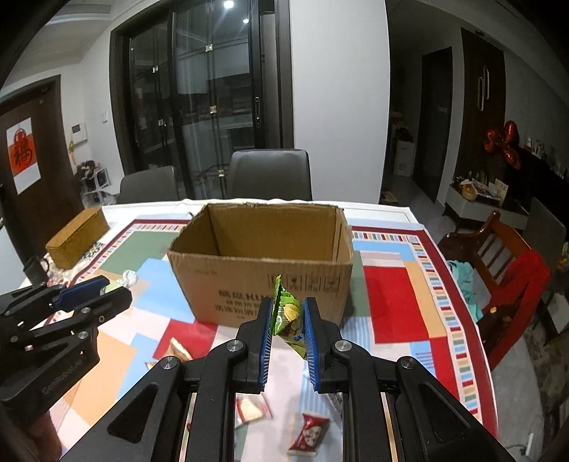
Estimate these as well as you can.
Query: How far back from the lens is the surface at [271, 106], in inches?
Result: approximately 48.4 in
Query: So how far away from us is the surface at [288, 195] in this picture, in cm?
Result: approximately 94.0 cm
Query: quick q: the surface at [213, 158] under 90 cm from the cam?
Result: no
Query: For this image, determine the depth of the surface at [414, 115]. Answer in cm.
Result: approximately 254.6 cm
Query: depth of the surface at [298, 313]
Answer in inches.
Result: approximately 4.1 in
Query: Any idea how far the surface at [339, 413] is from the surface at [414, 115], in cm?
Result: approximately 374.1 cm
